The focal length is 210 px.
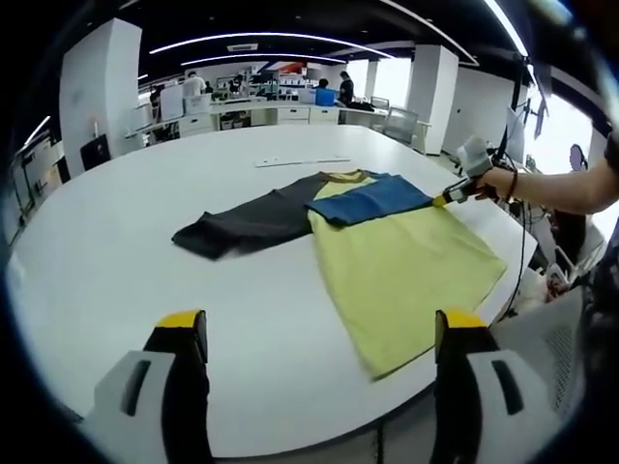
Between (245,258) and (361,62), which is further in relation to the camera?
(361,62)

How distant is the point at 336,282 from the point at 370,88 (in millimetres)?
6356

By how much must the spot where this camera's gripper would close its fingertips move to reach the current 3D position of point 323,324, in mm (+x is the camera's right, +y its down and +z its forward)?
(8, 57, 91)

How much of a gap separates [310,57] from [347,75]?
6.631 feet

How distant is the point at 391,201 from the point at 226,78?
6.449 m

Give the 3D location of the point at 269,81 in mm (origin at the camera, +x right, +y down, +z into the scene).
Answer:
(-1404, -4222, 4594)

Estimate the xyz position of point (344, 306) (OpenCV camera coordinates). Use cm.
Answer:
(3.1, 9.2, 23.1)

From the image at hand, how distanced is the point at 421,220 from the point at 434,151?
178.74 inches

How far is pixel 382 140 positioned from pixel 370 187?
57.1cm

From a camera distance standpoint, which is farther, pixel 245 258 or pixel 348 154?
pixel 348 154

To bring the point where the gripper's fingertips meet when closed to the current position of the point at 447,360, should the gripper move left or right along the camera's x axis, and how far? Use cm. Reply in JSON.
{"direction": "right", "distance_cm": 6.0}

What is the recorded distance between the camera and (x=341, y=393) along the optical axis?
15.1 cm

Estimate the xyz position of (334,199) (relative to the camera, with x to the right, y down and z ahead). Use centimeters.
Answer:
(3.0, -5.9, 39.8)

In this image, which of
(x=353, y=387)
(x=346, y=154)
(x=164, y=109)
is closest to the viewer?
(x=353, y=387)

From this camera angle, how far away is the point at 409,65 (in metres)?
3.458

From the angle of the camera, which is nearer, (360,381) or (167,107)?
(360,381)

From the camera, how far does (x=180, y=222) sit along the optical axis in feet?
1.097

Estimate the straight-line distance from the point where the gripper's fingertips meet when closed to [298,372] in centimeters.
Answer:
10.3

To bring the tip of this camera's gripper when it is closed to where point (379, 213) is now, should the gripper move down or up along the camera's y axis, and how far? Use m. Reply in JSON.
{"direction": "up", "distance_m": 0.082}

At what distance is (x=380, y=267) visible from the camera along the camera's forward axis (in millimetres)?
284

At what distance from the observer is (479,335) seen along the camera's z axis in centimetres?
6.2

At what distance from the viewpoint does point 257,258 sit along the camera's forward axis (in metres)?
0.283

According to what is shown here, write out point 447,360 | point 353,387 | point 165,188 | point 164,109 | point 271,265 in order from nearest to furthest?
1. point 447,360
2. point 353,387
3. point 271,265
4. point 165,188
5. point 164,109

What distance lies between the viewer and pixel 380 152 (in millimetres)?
726

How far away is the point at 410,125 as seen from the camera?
2.399 meters

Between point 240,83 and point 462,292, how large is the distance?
6.450 metres

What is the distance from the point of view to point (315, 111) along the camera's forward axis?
2.234m
